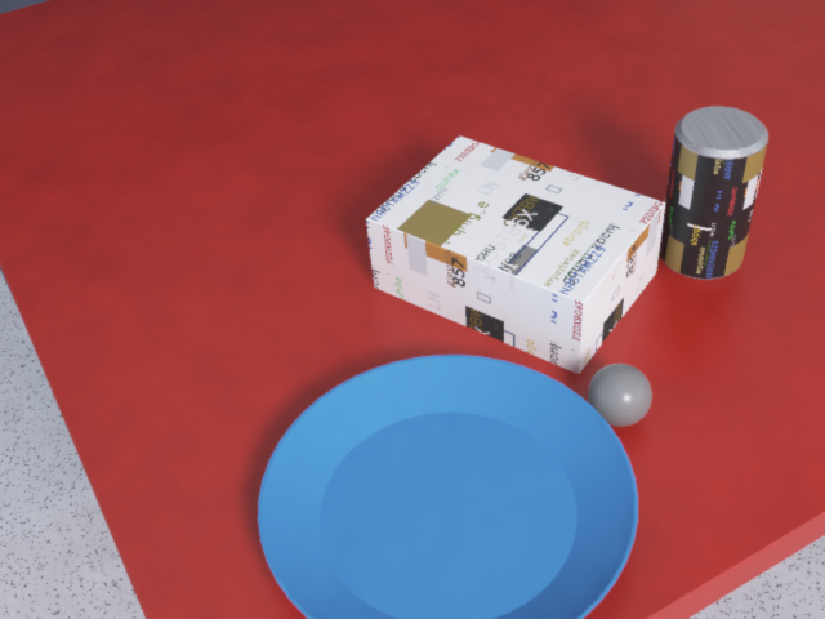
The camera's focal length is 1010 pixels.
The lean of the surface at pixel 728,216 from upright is 0°.
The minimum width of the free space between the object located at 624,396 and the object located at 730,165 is 5.3 inches.
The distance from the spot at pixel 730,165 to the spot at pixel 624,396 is 7.4 inches.
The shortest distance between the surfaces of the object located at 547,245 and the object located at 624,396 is 1.0 inches.
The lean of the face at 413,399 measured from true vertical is 60°.
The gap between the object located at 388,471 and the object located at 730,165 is 6.7 inches.
